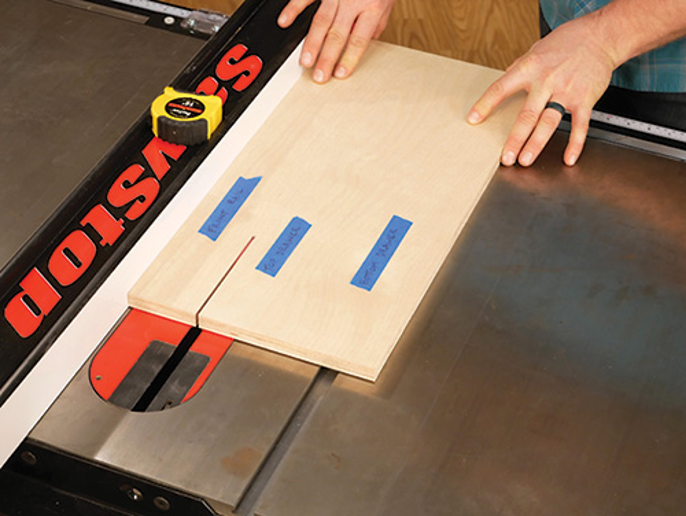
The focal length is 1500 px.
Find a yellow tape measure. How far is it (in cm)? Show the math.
Position in the image: (185, 117)
Edge pixels: (152, 117), (221, 115)
Apparent span = √((221 − 152)² + (117 − 115)²) = 69 px
Physical span ≈ 7.0 cm
Distance = focal length × physical span / apparent span = 1500 × 7.0 / 69 = 152.2 cm
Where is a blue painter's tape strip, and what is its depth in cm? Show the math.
Position in the image: (382, 253)
Edge pixels: (360, 287), (404, 218)
Apparent span = √((404 − 360)² + (287 − 218)²) = 82 px
Physical span ≈ 7.9 cm
Distance = focal length × physical span / apparent span = 1500 × 7.9 / 82 = 144.5 cm
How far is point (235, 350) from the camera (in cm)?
138.0
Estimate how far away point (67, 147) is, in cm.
161.1
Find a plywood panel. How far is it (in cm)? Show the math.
Position in the image: (342, 209)
Edge pixels: (213, 330), (487, 69)
Apparent span = √((487 − 213)² + (330 − 69)²) = 378 px
Physical span ≈ 38.1 cm
Distance = focal length × physical span / apparent span = 1500 × 38.1 / 378 = 151.2 cm
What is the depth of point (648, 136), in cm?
164.7
